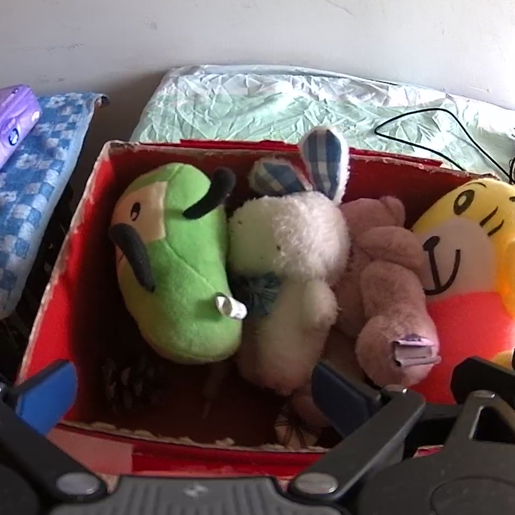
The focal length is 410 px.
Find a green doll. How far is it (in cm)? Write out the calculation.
Location: (166, 230)
Opposite edges: (116, 266), (225, 261)
Apparent span = sqrt((225 - 116)^2 + (266 - 261)^2) = 109 px
True span ≈ 6.1 cm
Depth = focal length * true span / apparent span = 410 * 6.1 / 109 = 22.9 cm
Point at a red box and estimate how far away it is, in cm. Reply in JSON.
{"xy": [82, 304], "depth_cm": 23.0}
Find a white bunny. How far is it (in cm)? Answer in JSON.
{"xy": [290, 240], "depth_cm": 21.3}
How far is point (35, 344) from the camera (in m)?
0.18
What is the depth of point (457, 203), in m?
0.21
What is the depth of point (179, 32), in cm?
58.0
